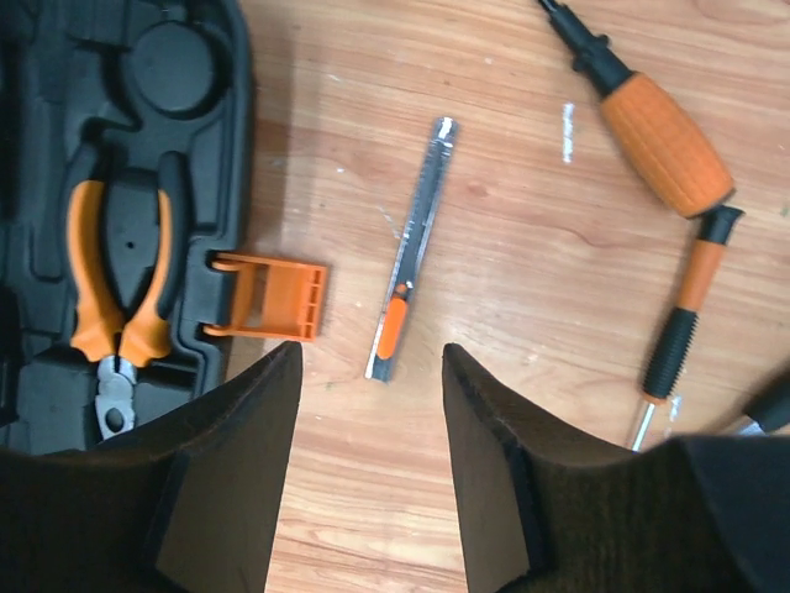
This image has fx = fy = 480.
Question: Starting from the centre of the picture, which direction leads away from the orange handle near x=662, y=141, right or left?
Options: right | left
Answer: left

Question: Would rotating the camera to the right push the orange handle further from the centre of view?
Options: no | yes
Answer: no

